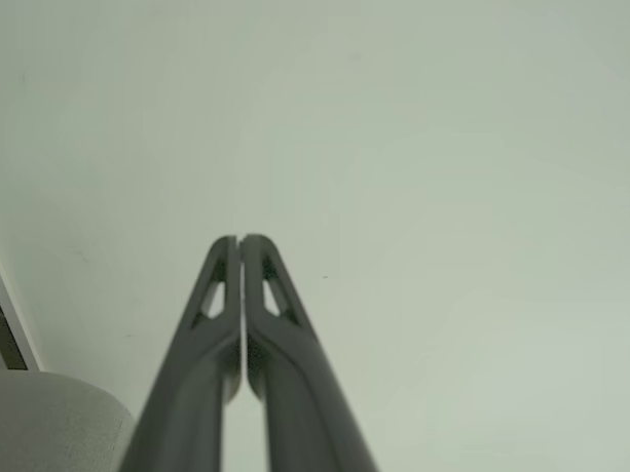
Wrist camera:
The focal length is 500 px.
- Is the spot at [435, 57] farther from the camera than the spot at [376, 192]?
1) No 2) Yes
- 1)
- Report the depth value at the spot at [604, 59].
1) 637 mm 2) 1215 mm 3) 334 mm 4) 175 mm
- 1)
- Distance of the spot at [194, 131] from camera < 1000 mm?
1) No 2) Yes
- 2)
